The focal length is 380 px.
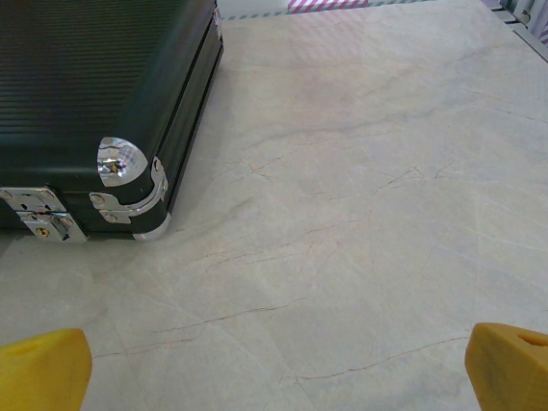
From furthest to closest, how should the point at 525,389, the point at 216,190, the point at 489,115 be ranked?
the point at 489,115 → the point at 216,190 → the point at 525,389

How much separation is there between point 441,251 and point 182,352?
135 mm

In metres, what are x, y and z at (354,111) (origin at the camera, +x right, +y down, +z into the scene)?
(0.058, -0.068, 0.273)

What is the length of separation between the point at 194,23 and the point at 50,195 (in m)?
0.145

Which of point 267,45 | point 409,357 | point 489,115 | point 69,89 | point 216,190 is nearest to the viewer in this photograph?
point 409,357

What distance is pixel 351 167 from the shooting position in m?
0.236

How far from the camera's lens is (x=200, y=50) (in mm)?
249

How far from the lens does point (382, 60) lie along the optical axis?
317 millimetres

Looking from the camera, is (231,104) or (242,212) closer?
(242,212)

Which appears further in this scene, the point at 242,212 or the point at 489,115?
the point at 489,115

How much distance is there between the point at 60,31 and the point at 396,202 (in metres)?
0.230

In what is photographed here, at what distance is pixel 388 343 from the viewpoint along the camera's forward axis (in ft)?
0.541

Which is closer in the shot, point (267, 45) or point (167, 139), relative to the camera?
point (167, 139)

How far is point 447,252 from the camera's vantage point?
0.193 metres

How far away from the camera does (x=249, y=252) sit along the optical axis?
0.199 m

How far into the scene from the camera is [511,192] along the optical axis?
0.217m

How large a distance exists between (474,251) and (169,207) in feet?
0.520

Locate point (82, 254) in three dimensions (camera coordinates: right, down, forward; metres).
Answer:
(-0.104, 0.027, 0.203)

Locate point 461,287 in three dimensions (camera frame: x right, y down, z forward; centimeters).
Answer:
(8.9, 3.9, 18.0)

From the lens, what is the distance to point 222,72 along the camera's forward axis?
31.8 centimetres

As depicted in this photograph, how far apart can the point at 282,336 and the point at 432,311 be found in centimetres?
7.0

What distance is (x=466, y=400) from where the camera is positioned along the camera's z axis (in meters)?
0.148

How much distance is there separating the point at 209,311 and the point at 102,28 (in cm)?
18.4
